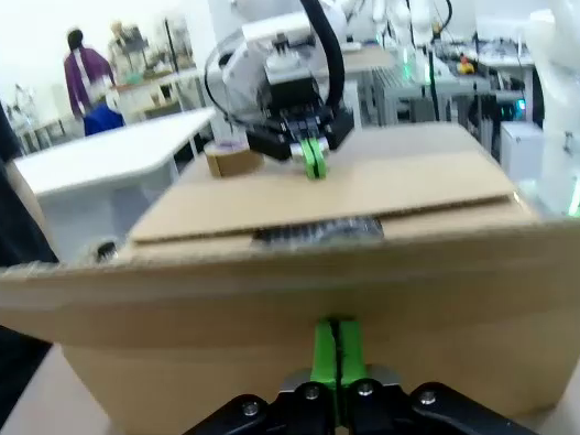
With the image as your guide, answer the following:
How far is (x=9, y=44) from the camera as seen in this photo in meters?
4.285

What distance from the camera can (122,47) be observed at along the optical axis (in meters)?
4.542

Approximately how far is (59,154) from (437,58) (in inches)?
89.68

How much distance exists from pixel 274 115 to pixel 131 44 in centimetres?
499.5

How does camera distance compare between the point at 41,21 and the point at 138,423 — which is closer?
the point at 138,423

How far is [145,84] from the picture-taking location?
13.507ft

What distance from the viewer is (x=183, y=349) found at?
0.206m

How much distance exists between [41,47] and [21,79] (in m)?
0.570

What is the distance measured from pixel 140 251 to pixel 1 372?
37.3cm

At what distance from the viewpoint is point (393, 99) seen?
2.099 metres

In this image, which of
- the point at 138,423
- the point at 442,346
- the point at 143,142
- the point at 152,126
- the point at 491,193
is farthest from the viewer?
the point at 152,126

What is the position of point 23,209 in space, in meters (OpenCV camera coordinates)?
(-0.417, -0.015, 0.528)

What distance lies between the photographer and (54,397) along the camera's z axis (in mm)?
323

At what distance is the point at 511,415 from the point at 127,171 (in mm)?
999

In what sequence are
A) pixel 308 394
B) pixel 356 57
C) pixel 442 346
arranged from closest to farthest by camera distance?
pixel 308 394 → pixel 442 346 → pixel 356 57

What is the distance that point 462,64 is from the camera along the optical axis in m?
2.152

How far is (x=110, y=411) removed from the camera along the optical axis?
0.869 feet

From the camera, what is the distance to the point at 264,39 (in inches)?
17.30

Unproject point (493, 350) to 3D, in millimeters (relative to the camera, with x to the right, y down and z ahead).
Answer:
(117, 76, 200)

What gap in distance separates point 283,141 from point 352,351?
0.316m

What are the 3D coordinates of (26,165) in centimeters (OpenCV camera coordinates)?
(-116.2, -23.5, 148.8)

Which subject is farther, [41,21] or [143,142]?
[41,21]

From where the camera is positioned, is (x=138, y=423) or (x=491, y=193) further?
(x=491, y=193)
